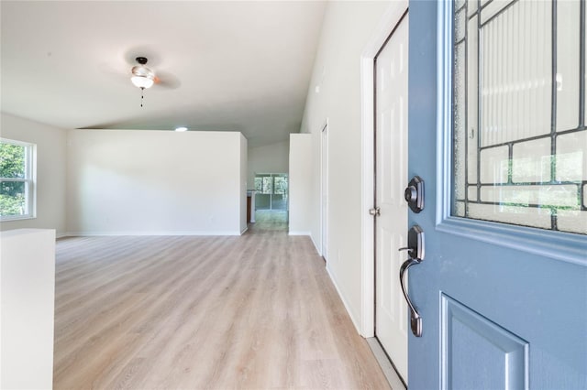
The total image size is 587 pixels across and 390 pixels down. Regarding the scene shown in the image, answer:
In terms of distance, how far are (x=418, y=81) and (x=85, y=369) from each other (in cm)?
227

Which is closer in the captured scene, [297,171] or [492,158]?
[492,158]

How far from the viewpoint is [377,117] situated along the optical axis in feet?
5.46

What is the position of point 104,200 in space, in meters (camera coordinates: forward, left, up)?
(5.87, 4.63, -0.12)

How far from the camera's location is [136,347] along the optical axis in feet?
5.49

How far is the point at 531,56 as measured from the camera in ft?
1.34

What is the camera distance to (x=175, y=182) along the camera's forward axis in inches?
237

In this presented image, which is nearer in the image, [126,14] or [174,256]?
[126,14]

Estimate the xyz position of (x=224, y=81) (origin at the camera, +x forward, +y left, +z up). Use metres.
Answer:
(4.61, 1.33, 2.18)

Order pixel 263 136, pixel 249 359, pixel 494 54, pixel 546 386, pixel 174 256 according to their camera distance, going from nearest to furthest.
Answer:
pixel 546 386, pixel 494 54, pixel 249 359, pixel 174 256, pixel 263 136

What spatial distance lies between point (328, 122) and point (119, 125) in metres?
5.91

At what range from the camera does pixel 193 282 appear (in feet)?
9.48

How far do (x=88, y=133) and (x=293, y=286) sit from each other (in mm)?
6367

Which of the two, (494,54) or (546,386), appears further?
(494,54)

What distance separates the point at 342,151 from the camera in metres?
2.37

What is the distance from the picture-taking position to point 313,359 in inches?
60.5

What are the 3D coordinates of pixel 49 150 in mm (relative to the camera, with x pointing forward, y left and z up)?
(5363, 5436, 993)

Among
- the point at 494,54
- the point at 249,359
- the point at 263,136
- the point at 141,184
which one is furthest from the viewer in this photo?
the point at 263,136

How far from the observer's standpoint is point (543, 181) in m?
0.40

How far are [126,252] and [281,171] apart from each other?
299 inches

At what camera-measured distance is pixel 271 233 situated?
610cm

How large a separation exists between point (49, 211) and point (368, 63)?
7118 mm

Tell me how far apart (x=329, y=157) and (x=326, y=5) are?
6.63 ft
